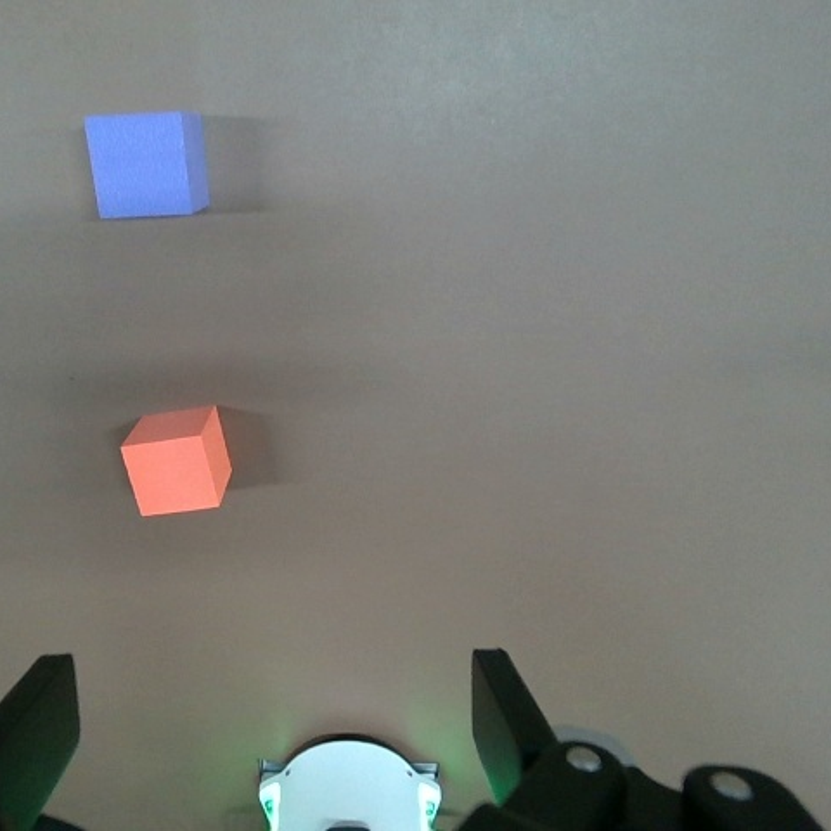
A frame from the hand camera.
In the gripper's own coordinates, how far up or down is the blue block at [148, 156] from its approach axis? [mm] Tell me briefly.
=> Move the gripper 190 mm up.
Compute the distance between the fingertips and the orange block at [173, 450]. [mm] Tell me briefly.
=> Roughly 339 mm.
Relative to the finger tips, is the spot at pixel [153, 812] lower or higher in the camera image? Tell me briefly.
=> The spot at pixel [153, 812] is lower in the camera image.
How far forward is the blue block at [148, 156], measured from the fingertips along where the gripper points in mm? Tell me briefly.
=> About 267 mm.
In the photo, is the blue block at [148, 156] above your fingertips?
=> Yes.
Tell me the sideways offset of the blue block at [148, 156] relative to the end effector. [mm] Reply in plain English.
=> Roughly 91 mm to the left for the blue block at [148, 156].
